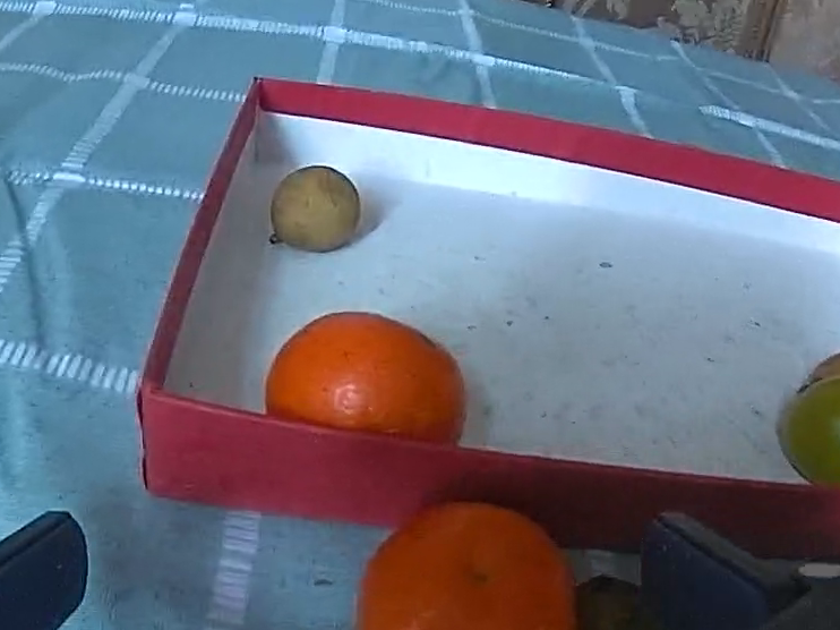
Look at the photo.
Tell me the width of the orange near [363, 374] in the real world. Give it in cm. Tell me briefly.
The breadth of the orange near [363, 374] is about 2.7 cm.
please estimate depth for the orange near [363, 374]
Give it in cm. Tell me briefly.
The orange near [363, 374] lies at roughly 18.1 cm from the camera.
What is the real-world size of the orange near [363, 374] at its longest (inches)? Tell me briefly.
End to end, the orange near [363, 374] spans about 1.7 in.
